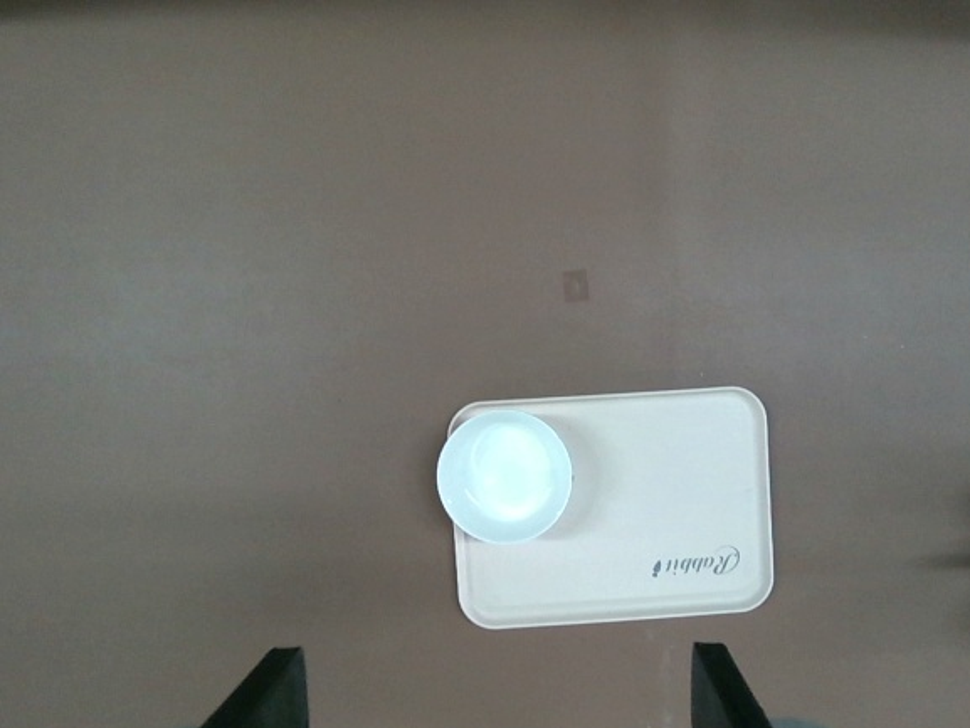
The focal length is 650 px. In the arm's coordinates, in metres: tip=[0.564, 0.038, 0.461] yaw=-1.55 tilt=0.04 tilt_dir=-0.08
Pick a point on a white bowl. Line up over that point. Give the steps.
White bowl: pixel (506, 463)
Going straight down, the gripper lands at: (531, 453)
Offset right in the image ≈ -0.023 m
Offset up in the image ≈ -0.009 m
Image right, in the arm's axes = (cos(yaw), sin(yaw)) = (cos(-1.55), sin(-1.55)) = (0.021, -1.000)
Image up, in the arm's axes = (-sin(yaw), cos(yaw)) = (1.000, 0.021)
Move = offset right × image right + offset up × image up = -0.023 × (0.021, -1.000) + (-0.009) × (1.000, 0.021) = (-0.009, 0.023) m
New position = tip + move = (0.564, 0.038) + (-0.009, 0.023) = (0.555, 0.061) m
Length of the move = √((-0.009)² + 0.023²) = 0.025 m
Lined up before moving (within 0.02 m)? 0.025 ≥ 0.02, so no
